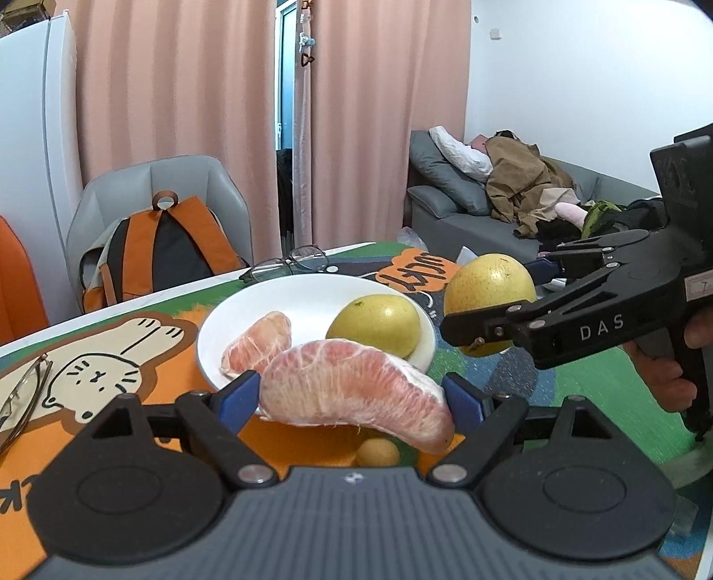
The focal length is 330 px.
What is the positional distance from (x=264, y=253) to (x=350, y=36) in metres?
1.240

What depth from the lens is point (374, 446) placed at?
193 mm

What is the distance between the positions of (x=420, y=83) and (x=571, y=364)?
6.852ft

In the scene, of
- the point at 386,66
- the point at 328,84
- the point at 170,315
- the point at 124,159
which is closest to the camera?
the point at 170,315

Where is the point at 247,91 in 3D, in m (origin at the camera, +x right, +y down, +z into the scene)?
(-0.471, -0.930, 1.233)

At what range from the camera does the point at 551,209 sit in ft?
5.191

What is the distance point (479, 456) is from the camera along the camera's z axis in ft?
0.205

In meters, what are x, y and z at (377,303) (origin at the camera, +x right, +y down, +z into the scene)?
(0.020, 0.004, 0.268)

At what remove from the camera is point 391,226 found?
2.111 metres

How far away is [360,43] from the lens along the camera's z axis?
137.1 centimetres

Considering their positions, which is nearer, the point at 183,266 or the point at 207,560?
the point at 207,560

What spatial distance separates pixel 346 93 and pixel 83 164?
4.235ft

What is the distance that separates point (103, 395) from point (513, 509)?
324 mm

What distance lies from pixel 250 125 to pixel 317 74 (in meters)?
0.415

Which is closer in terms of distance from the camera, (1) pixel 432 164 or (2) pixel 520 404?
(2) pixel 520 404

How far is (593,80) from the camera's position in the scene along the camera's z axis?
1389 millimetres

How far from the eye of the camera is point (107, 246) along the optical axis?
1.847 ft

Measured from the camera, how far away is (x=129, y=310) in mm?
360

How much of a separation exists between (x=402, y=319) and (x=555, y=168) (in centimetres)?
215.7

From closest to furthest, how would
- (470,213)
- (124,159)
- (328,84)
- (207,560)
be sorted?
1. (207,560)
2. (124,159)
3. (328,84)
4. (470,213)

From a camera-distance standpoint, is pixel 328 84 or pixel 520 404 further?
pixel 328 84

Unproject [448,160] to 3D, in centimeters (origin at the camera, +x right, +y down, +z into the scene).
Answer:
(63.1, -90.3, 199.1)

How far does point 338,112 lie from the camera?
4.930ft
